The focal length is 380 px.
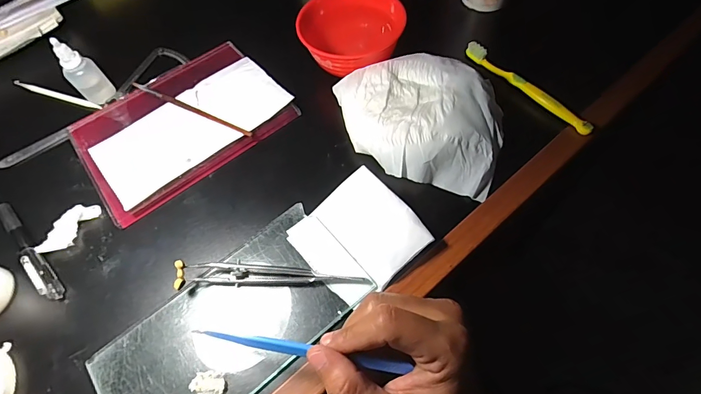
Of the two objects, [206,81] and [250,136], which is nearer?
[250,136]

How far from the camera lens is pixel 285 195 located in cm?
35.6

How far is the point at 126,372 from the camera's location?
0.29 metres

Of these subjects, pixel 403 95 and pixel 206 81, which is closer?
pixel 403 95

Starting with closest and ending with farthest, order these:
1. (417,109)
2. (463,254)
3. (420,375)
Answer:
(420,375) → (463,254) → (417,109)

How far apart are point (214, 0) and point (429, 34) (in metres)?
0.34

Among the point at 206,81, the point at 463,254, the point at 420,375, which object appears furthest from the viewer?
the point at 206,81

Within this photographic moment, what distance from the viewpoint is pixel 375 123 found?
0.34 m

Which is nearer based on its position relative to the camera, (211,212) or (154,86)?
(211,212)

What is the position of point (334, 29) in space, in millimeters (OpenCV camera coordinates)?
(-17, -180, 405)

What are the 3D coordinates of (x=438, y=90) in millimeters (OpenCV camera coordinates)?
(82, -99, 348)

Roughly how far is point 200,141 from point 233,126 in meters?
0.03

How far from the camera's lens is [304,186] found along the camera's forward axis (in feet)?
1.18

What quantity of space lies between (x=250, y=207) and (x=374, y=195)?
0.12 m

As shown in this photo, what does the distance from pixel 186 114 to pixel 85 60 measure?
0.396 feet

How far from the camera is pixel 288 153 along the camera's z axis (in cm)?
37.6

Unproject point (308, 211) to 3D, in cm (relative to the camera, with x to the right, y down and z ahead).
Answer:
(-3.7, 1.3, 34.1)

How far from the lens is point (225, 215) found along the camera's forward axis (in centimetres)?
34.9

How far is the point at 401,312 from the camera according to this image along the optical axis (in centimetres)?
21.8

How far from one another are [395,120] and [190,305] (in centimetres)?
23.1

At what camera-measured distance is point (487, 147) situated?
336 millimetres

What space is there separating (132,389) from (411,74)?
13.66 inches

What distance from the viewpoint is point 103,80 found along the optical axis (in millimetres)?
424
